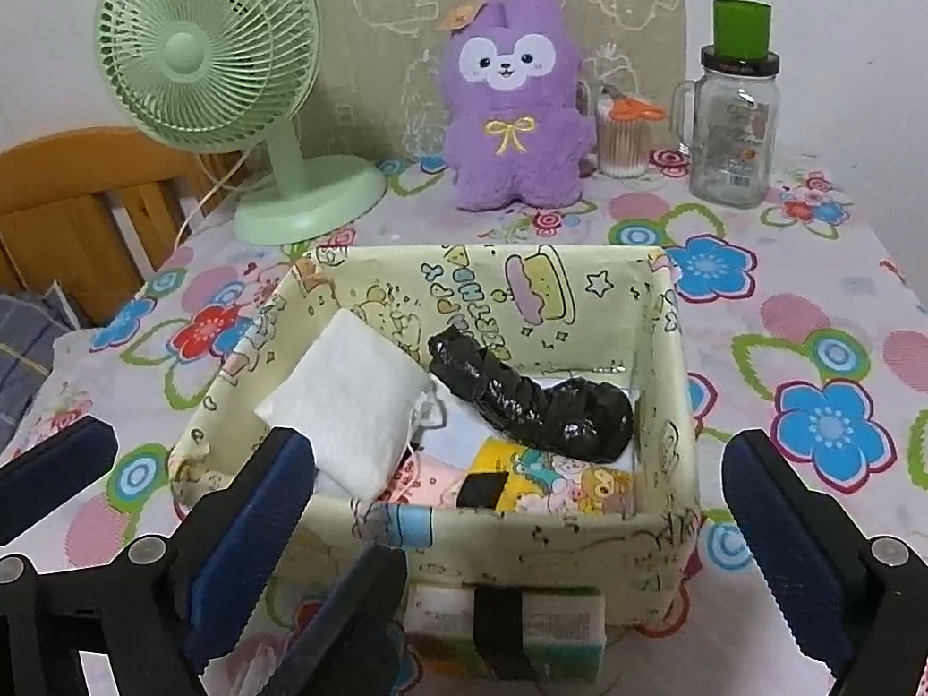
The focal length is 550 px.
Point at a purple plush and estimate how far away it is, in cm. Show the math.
Pixel: (513, 110)
Edges: (445, 105), (579, 94)
Size in the image = sqrt((579 - 445)^2 + (105 - 94)^2) = 134 px
True size: about 12.7 cm
Depth = focal length * true size / size in the image = 550 * 12.7 / 134 = 52.1 cm
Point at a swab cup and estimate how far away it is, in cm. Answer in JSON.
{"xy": [625, 141], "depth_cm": 52.3}
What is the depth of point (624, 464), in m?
0.250
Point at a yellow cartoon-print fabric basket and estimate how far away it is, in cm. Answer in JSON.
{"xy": [486, 540], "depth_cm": 15.8}
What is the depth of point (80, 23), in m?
0.530
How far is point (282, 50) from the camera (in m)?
0.380
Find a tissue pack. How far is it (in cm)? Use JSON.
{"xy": [531, 625], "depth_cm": 16.7}
